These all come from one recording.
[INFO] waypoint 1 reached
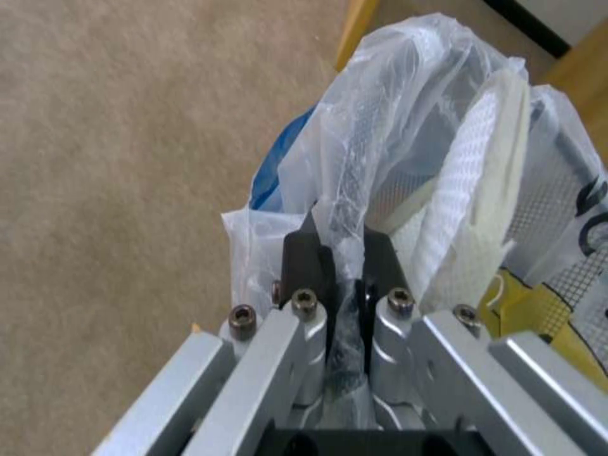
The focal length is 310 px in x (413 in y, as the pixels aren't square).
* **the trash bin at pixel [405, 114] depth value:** 137 mm.
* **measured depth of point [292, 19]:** 699 mm.
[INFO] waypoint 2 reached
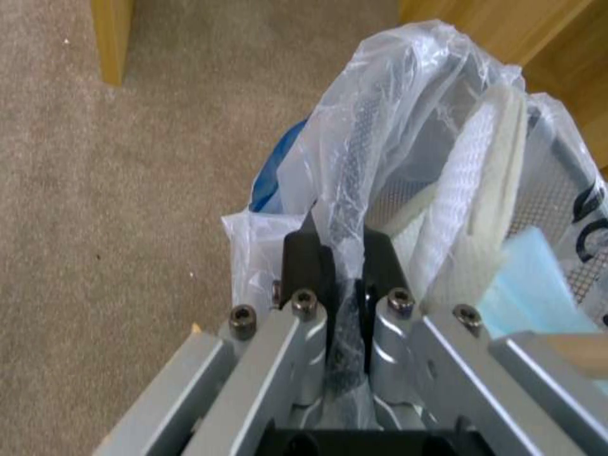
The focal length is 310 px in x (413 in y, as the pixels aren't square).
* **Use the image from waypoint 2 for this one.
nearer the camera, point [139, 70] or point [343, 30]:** Point [139, 70].
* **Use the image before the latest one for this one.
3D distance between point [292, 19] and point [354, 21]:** 154 mm.
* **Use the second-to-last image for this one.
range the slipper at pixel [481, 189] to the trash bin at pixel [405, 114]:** 40 mm.
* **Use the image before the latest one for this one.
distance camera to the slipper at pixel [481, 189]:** 119 mm.
